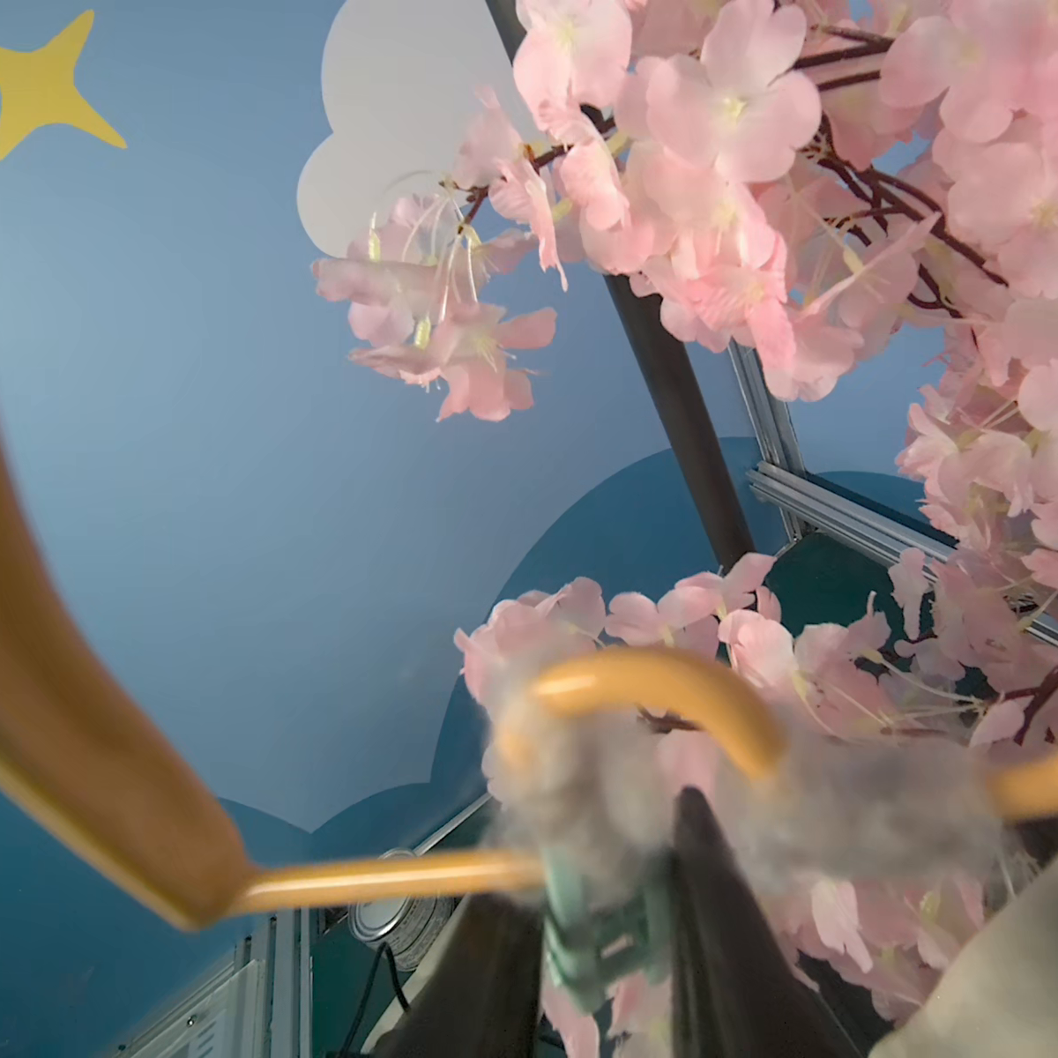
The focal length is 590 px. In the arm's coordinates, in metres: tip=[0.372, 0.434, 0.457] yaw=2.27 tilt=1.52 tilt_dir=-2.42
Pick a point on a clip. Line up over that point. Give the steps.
Clip: at (595, 935)
Where the gripper would land: (600, 835)
Error right in the image ≈ 0.003 m
Error up in the image ≈ -0.018 m
Image right, in the arm's axes = (cos(yaw), sin(yaw)) = (cos(2.27), sin(2.27)) = (-0.644, 0.765)
Image up, in the arm's axes = (-sin(yaw), cos(yaw)) = (-0.765, -0.644)
Move = error right × image right + error up × image up = 0.003 × (-0.644, 0.765) + (-0.018) × (-0.765, -0.644) = (0.012, 0.014) m
Goal = tip + move = (0.372, 0.434) + (0.012, 0.014) = (0.384, 0.448) m
Length of the move = √(0.012² + 0.014²) = 0.018 m
Lined up before the move (within 0.02 m)? 0.018 < 0.02, so yes
